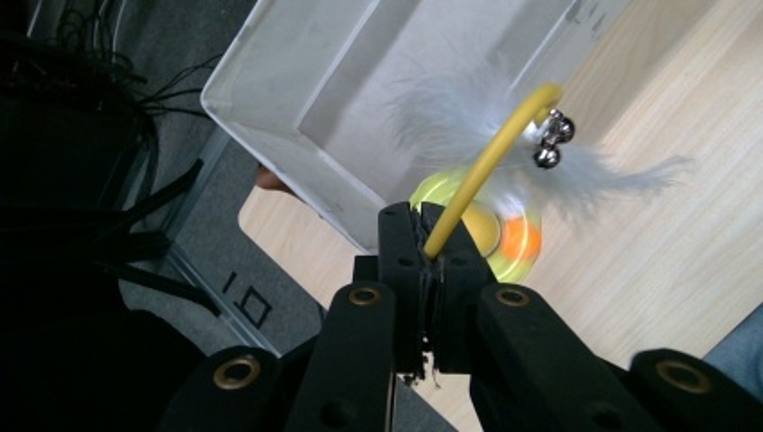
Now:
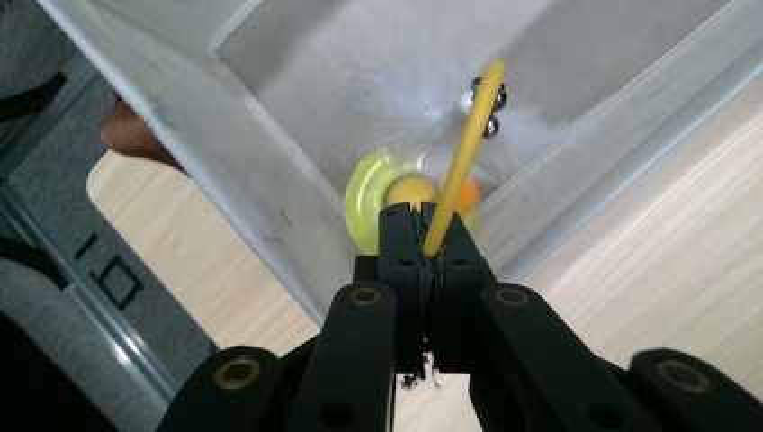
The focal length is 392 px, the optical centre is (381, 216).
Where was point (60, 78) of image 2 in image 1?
[198, 163]
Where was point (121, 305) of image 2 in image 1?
[258, 324]
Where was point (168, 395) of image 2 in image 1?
hidden
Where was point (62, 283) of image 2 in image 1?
[216, 312]
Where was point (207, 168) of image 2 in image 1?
[300, 186]
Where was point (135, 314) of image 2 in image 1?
[269, 330]
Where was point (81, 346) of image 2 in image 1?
hidden
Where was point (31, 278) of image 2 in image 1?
[196, 311]
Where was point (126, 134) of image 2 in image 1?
[266, 179]
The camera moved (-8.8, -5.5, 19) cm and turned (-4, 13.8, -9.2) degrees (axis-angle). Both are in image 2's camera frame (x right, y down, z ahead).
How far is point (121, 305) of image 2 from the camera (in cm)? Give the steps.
In image 1: (258, 324)
Lens distortion: small
Without the rotation = (258, 324) rotated by (4, -13.8, 9.2) degrees = (131, 275)
Shift in y = 275 - 305 = -30 px
Pixels from centre = 275 - 216 = 59 px
Depth = (focal length · move down - pixels from centre · move ahead) / shift = (392 · (-5.5) - 59 · 19) / (-30) = (-2156 - 1121) / (-30) = -3277 / (-30) = 109.2 cm
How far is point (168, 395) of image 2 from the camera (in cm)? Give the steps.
In image 1: hidden, so can't triangulate
Estimated depth ≈ 108.3 cm
